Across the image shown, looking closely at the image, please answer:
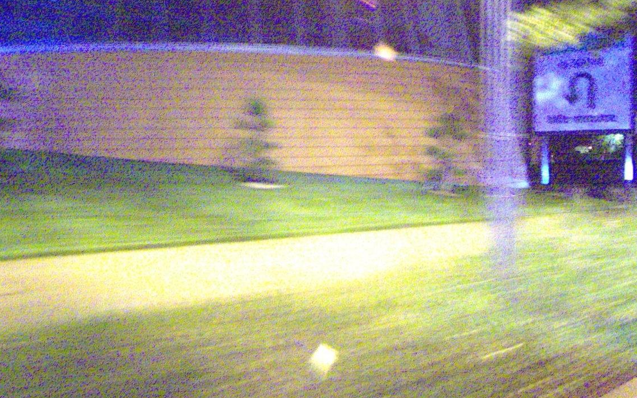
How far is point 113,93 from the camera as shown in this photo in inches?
680

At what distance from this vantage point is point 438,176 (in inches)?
651

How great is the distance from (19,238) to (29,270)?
1.74 m

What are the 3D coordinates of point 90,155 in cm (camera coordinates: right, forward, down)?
(-661, 1647, -122)

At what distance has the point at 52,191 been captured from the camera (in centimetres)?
1078

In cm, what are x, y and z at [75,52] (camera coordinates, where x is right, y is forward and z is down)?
(-754, 1750, -438)

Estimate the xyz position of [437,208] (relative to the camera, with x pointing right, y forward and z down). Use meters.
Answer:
(2.87, 13.56, 0.22)

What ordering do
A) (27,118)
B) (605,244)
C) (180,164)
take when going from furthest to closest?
(27,118)
(180,164)
(605,244)

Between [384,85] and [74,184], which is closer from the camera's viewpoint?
[74,184]

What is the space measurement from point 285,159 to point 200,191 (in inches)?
229

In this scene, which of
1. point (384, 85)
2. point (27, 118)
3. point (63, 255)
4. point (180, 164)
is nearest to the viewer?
point (63, 255)

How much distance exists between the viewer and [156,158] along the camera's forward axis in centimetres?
1699

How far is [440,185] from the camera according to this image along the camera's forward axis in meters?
17.2

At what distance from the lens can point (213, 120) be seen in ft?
57.1

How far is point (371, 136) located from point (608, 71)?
9.62m

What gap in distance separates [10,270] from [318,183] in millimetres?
9222

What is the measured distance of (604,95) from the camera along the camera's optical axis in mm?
20716

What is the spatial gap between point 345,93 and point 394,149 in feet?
8.11

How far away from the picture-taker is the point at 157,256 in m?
7.31

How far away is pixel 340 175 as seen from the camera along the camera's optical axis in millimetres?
17158

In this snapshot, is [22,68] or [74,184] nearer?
[74,184]

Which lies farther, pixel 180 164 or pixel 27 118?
pixel 27 118

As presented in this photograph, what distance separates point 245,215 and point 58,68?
1039cm
